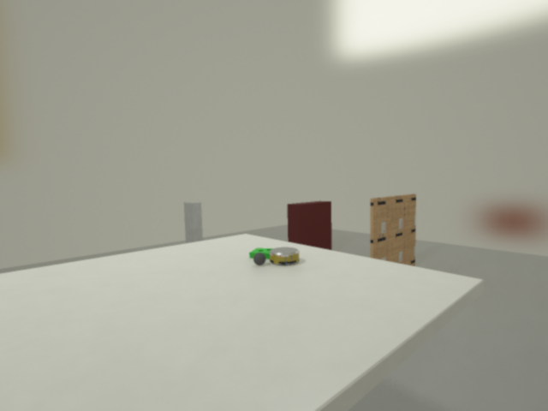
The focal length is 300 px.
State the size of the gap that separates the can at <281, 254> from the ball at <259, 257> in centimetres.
1.4 centimeters
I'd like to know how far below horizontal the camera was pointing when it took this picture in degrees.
4°
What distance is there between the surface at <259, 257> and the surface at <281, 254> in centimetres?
5.9 centimeters
